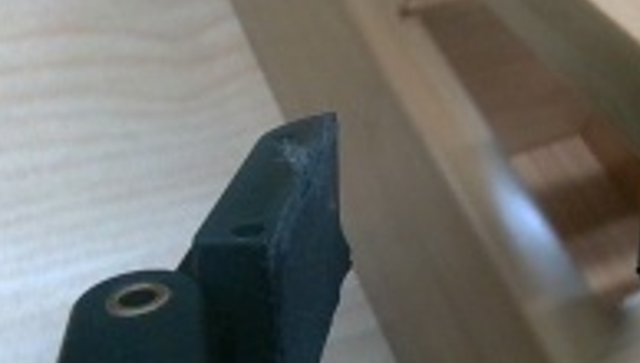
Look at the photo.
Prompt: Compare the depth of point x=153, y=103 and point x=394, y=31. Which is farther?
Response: Point x=153, y=103

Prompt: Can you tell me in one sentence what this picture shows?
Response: A dark, worn gripper finger is seen close up in front of a pale wood-grain surface and a blurry wooden structure that looks like an open box or frame.

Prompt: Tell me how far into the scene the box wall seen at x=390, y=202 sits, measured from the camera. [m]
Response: 0.146 m

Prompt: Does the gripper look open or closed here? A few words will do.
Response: Can't tell; only one finger is clearly visible

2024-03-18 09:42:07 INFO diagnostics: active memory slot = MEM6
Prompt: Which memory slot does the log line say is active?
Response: The active memory slot is MEM6.

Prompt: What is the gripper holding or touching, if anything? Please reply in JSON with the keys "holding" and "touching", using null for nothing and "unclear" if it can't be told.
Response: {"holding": null, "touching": "unclear"}

